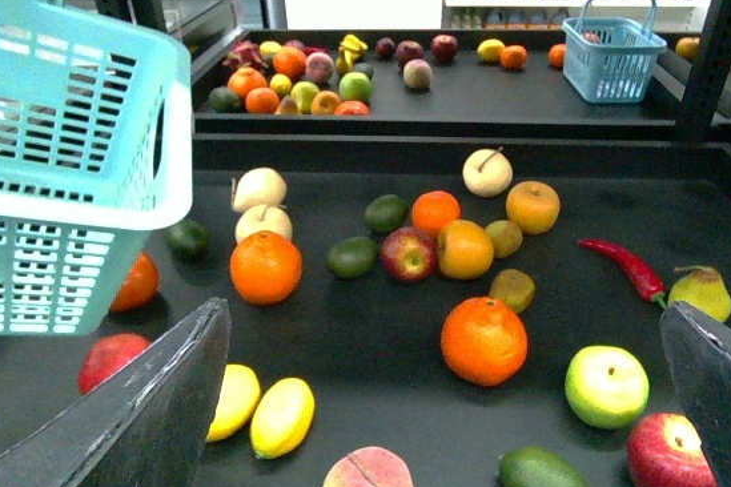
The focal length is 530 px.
> From the camera's view, which way, left or right, would the avocado need to slide to meet the gripper?
Left.
> Which side edge of the image is the avocado not nearer to than the peach, right or left?
Left.
